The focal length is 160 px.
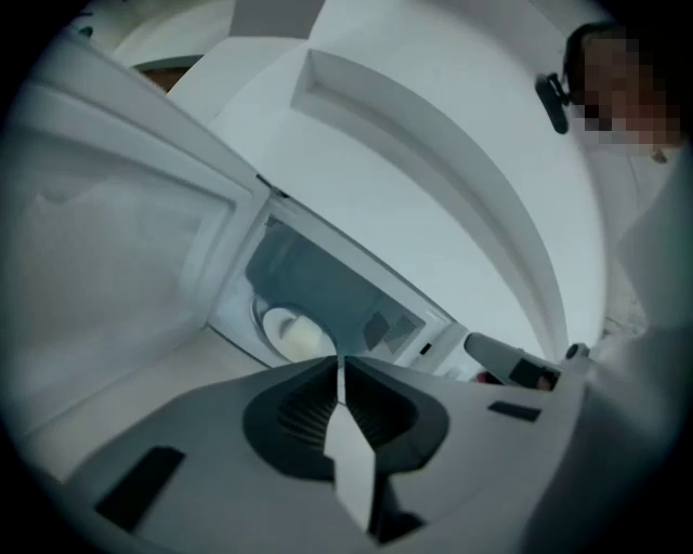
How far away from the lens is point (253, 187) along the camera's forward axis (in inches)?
5.66

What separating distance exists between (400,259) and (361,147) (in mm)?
387

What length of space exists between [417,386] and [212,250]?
0.684 feet

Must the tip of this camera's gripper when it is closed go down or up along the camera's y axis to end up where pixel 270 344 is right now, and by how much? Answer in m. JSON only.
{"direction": "down", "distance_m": 0.058}

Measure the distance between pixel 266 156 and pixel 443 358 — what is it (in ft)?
2.265

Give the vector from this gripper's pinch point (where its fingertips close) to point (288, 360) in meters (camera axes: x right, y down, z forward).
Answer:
(-0.103, 0.086, 0.133)

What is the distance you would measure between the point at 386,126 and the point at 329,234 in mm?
541

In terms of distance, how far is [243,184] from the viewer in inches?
5.03

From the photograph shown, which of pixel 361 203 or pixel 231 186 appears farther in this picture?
pixel 361 203

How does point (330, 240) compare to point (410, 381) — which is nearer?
point (410, 381)

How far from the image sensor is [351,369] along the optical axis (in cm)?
9.4

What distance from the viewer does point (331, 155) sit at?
1.458ft

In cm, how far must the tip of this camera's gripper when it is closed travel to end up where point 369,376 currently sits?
3.1

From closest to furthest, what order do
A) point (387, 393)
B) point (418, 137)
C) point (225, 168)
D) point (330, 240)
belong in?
1. point (387, 393)
2. point (225, 168)
3. point (330, 240)
4. point (418, 137)

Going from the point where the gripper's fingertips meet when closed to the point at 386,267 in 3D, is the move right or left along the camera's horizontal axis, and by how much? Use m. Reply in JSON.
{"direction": "right", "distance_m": 0.046}

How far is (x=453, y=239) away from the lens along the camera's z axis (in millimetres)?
515

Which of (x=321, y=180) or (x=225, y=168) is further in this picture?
(x=321, y=180)

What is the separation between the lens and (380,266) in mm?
220

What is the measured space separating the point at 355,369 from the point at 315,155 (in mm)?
571

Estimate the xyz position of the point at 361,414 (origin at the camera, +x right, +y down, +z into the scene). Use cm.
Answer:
(0.9, 8.8, 8.5)

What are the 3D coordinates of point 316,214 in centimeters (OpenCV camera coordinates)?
(-3.9, -8.0, 20.3)

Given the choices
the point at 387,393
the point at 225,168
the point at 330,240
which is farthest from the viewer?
the point at 330,240

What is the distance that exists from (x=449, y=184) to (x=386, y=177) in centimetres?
24.5

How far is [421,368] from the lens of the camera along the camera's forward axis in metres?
0.230

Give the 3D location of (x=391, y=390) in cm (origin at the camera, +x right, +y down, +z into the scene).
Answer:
(2.0, 5.2, 6.4)

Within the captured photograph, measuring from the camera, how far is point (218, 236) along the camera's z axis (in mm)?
143

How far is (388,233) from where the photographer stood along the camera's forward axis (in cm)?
49.4
